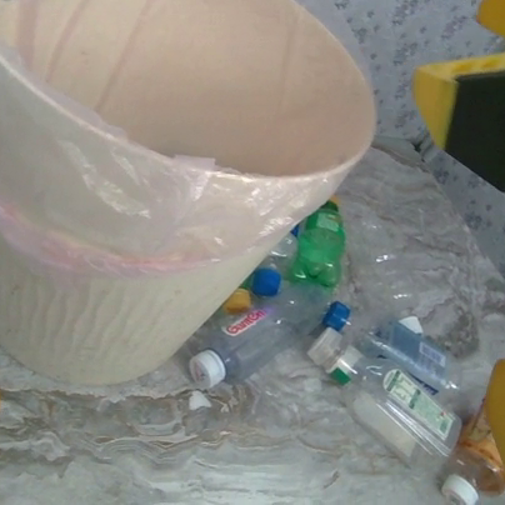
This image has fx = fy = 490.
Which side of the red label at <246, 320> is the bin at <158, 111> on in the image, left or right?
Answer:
left
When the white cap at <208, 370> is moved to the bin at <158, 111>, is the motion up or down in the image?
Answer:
up
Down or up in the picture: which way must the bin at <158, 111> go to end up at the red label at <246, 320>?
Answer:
down
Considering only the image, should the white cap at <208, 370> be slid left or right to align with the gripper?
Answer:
right
